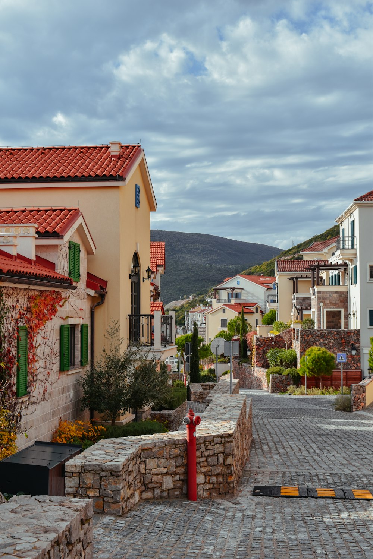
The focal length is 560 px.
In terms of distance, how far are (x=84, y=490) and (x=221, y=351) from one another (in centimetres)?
1509

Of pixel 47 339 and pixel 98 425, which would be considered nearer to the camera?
pixel 47 339

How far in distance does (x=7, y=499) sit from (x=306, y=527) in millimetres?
4095

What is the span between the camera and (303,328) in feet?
170

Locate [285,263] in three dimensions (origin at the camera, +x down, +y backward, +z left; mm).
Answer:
(-1932, -66938, -11747)

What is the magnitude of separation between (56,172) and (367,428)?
13.9 meters

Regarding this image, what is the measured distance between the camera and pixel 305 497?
30.5 ft

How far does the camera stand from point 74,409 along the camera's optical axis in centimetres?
1450

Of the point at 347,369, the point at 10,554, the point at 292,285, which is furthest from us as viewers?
the point at 292,285

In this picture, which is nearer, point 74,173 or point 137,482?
point 137,482

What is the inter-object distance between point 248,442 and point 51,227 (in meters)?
7.27

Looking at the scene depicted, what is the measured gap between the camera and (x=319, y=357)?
4047 cm

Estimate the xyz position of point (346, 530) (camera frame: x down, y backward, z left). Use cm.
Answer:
(334, -748, -213)

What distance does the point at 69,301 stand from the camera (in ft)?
46.1

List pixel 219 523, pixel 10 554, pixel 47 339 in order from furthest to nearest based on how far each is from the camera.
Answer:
1. pixel 47 339
2. pixel 219 523
3. pixel 10 554

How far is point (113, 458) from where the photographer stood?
24.2 feet

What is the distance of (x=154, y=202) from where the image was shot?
888 inches

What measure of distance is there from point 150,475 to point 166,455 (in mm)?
369

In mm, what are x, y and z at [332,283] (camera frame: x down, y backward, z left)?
(389, -51031, -13289)

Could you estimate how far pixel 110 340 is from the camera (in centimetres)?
1673

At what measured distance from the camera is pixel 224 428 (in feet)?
32.1

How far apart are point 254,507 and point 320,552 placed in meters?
2.22

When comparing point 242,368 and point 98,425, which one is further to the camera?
point 242,368
